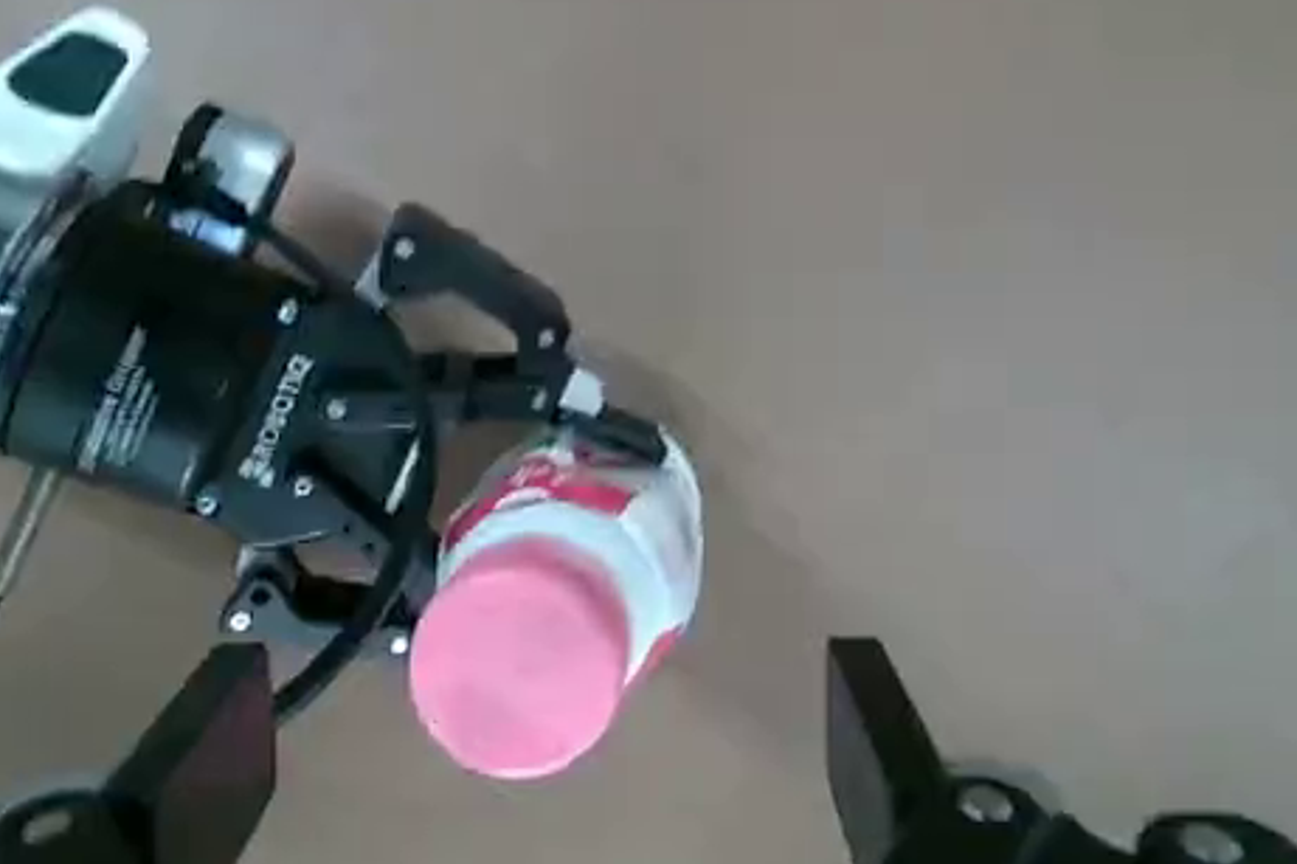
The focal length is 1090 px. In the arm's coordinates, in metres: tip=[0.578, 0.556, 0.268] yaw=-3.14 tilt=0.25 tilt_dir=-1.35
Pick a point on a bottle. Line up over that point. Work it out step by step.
Bottle: pixel (566, 595)
Where the gripper would land: (599, 580)
Gap right in the picture ≈ -0.006 m
Gap up in the picture ≈ -0.002 m
Picture right, in the arm's axes = (cos(yaw), sin(yaw)) = (cos(-3.14), sin(-3.14)) = (-1.000, -0.002)
Picture up, in the arm's axes = (-sin(yaw), cos(yaw)) = (0.002, -1.000)
Move = gap right * picture right + gap up * picture up = -0.006 * (-1.000, -0.002) + (-0.002) * (0.002, -1.000) = (0.006, 0.002) m
New position = tip + move = (0.578, 0.556) + (0.006, 0.002) = (0.584, 0.558) m
Distance to move = sqrt(0.006^2 + 0.002^2) = 0.006 m
Lined up already (within 0.02 m)? 0.006 < 0.02, so yes
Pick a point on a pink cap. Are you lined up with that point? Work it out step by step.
Pink cap: pixel (521, 640)
Where the gripper would land: (599, 580)
Gap right in the picture ≈ -0.015 m
Gap up in the picture ≈ -0.011 m
Picture right, in the arm's axes = (cos(yaw), sin(yaw)) = (cos(-3.14), sin(-3.14)) = (-1.000, -0.002)
Picture up, in the arm's axes = (-sin(yaw), cos(yaw)) = (0.002, -1.000)
Move = gap right * picture right + gap up * picture up = -0.015 * (-1.000, -0.002) + (-0.011) * (0.002, -1.000) = (0.015, 0.011) m
New position = tip + move = (0.578, 0.556) + (0.015, 0.011) = (0.593, 0.567) m
Distance to move = sqrt(0.015^2 + 0.011^2) = 0.019 m
Lined up (within 0.02 m)? 0.019 < 0.02, so yes
